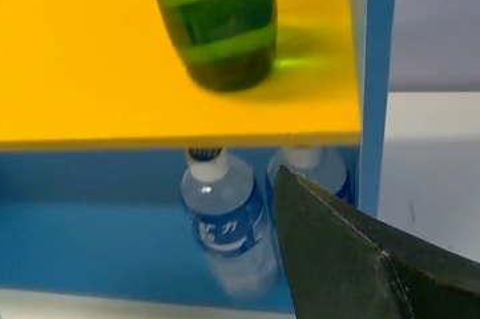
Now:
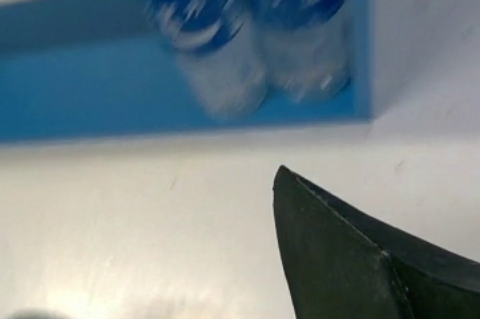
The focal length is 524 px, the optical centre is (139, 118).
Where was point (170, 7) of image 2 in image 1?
[208, 226]
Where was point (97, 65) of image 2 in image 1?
[125, 225]
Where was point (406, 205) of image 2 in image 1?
out of view
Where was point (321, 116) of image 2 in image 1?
hidden
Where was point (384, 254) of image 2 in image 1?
on the gripper
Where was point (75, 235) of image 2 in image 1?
out of view
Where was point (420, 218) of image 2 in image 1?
out of view
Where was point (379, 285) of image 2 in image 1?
on the gripper
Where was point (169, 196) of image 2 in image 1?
out of view
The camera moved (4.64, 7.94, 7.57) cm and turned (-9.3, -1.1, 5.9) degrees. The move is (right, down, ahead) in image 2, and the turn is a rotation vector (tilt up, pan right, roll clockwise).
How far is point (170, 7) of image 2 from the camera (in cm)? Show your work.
Same point in image 1: (208, 226)
Lens distortion: small
Corrected for the turn = (208, 226) rotated by (9.3, 1.1, -5.9) degrees = (223, 132)
Shift in y = 132 - 7 = 125 px
Pixels from centre = 132 - 118 = 14 px
Depth = (focal length * move down - pixels from centre * move ahead) / shift = (524 * 7.94 - 14 * 7.57) / 125 = (4160.56 - 105.98) / 125 = 4054.58 / 125 = 32.4 cm
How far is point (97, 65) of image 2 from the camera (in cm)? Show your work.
Same point in image 1: (125, 225)
Lens distortion: small
Corrected for the turn = (125, 225) rotated by (9.3, 1.1, -5.9) degrees = (142, 139)
Shift in y = 139 - 65 = 74 px
Pixels from centre = 139 - 118 = 21 px
Depth = (focal length * move down - pixels from centre * move ahead) / shift = (524 * 7.94 - 21 * 7.57) / 74 = (4160.56 - 158.97) / 74 = 4001.59 / 74 = 54.1 cm
